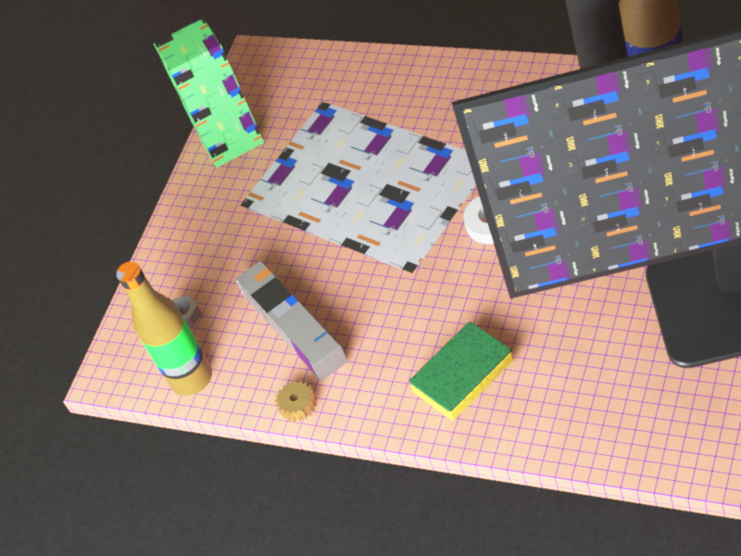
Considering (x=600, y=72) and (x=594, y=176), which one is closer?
(x=600, y=72)

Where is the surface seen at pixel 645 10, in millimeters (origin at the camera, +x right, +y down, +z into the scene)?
(344, -335, 2078)

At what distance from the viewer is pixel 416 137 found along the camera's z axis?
2.327 m

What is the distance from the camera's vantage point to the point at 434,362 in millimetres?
2058

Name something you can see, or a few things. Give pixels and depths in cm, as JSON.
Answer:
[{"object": "box", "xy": [209, 92], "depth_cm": 228.6}]

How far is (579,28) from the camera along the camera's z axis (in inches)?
74.43

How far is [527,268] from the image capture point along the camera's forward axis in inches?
76.23

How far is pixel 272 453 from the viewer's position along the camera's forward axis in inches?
110.67

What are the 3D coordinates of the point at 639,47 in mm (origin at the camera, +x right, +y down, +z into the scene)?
(344, -294, 2122)

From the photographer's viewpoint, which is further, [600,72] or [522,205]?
[522,205]

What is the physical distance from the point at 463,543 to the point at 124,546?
22.78 inches

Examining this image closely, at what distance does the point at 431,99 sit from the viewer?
7.759ft

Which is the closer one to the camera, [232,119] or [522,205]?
[522,205]

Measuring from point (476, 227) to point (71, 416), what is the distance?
1.080 meters

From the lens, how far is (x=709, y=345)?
1.995 meters

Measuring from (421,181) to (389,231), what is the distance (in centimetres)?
9.2

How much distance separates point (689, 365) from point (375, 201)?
1.695 feet

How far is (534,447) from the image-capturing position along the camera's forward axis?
1981mm
